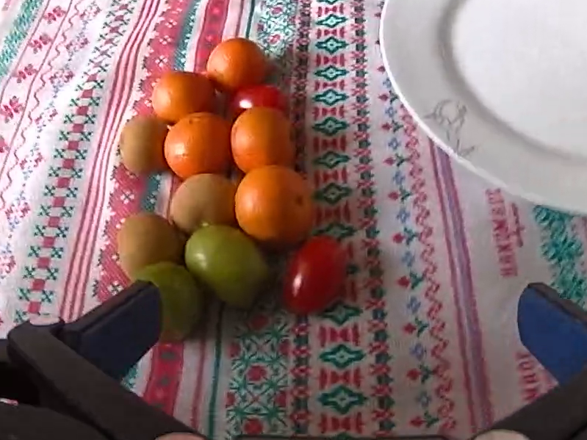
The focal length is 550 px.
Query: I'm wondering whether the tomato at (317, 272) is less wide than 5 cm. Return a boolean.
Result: True
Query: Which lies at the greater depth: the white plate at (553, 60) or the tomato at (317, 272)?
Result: The white plate.
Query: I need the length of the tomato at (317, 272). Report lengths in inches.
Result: 1.2 in.
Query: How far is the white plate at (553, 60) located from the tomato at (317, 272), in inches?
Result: 6.5 in.
